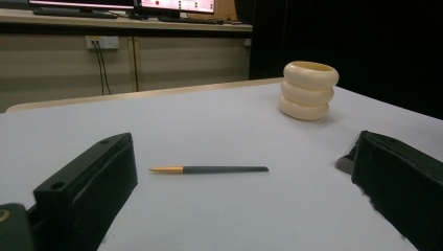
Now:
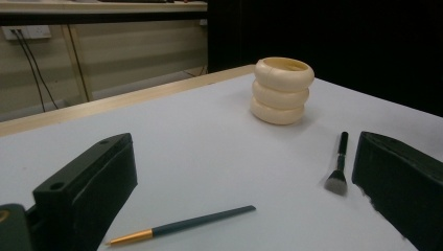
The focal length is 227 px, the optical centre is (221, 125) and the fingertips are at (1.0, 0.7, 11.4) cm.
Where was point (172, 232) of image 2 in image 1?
[197, 173]
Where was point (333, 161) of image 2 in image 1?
[348, 151]
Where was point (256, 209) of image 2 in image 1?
[269, 171]
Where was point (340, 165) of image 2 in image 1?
[353, 152]
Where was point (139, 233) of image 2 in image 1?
[174, 167]
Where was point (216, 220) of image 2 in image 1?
[234, 172]
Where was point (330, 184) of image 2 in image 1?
[340, 163]
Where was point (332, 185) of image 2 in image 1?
[341, 164]
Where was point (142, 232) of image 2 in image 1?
[176, 167]
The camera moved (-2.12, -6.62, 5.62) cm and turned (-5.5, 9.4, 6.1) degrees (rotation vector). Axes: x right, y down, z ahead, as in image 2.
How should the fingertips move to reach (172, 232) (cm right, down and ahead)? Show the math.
Same point in image 1: (197, 173)
Lens distortion: small
Without the rotation = (197, 173) rotated by (5.5, -9.4, -6.1) degrees = (163, 156)
Shift in y = 156 - 232 = -76 px
Pixels from centre = 156 - 125 = 31 px
Depth = (focal length × move down - pixels from centre × move ahead) / shift = (227 × (-6.62) - 31 × 5.62) / (-76) = (-1502.74 - 174.22) / (-76) = -1676.96 / (-76) = 22.1 cm
Right of the camera = (x - centre x) × depth / focal length = (172 - 221) × 22.1 / 227 = -4.8 cm
Down from the camera = (y - centre y) × depth / focal length = (232 - 125) × 22.1 / 227 = 10.4 cm
Offset = (right, down, depth) - fingertips = (-4.8, 10.4, 22.1) - (1.0, 0.7, 11.4) = (-5.8, 9.7, 10.7) cm
Between the fingers? no
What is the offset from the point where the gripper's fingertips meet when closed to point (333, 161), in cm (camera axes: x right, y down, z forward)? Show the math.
Same point in image 1: (348, 151)
Lens distortion: small
Without the rotation = (348, 151) rotated by (5.5, -9.4, -6.1) degrees = (303, 117)
Shift in y = 117 - 161 = -44 px
Pixels from centre = 117 - 125 = -8 px
Depth = (focal length × move down - pixels from centre × move ahead) / shift = (227 × (-6.62) - (-8) × 5.62) / (-44) = (-1502.74 - (-44.96)) / (-44) = -1457.78 / (-44) = 33.1 cm
Right of the camera = (x - centre x) × depth / focal length = (333 - 221) × 33.1 / 227 = 16.3 cm
Down from the camera = (y - centre y) × depth / focal length = (161 - 125) × 33.1 / 227 = 5.2 cm
Offset = (right, down, depth) - fingertips = (16.3, 5.2, 33.1) - (1.0, 0.7, 11.4) = (15.3, 4.5, 21.7) cm
Between the fingers? no
